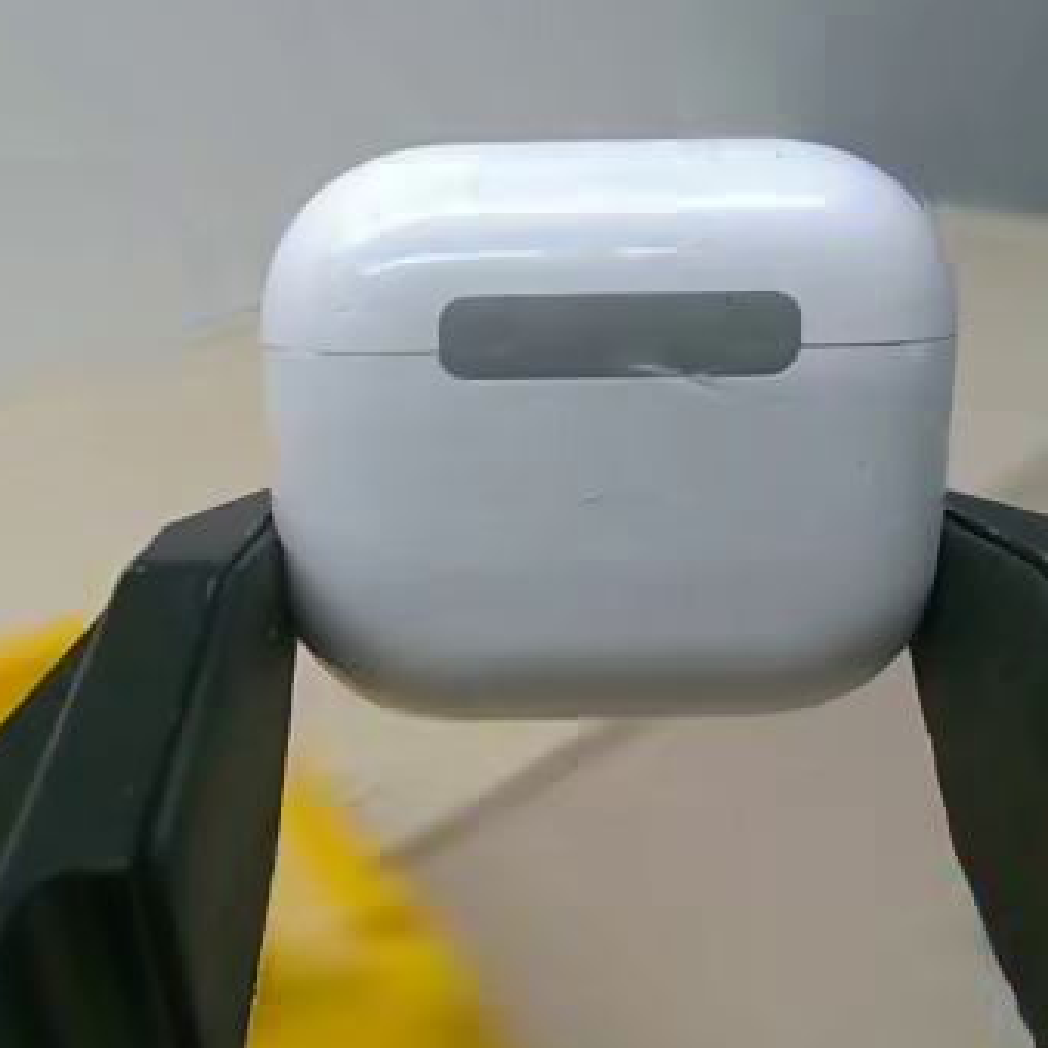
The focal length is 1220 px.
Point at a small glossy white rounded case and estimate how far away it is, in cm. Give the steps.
Pixel: (613, 397)
Endpoints: (277, 433), (948, 423)
Size in the image = √((948 − 277)² + (433 − 423)²) = 671 px
Actual size ≈ 4.7 cm
Distance from the camera = focal length × actual size ÷ size in the image = 1220 × 4.7 ÷ 671 = 8.5 cm
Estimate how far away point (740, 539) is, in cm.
8.4
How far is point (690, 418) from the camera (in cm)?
8.3
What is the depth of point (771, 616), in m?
0.085
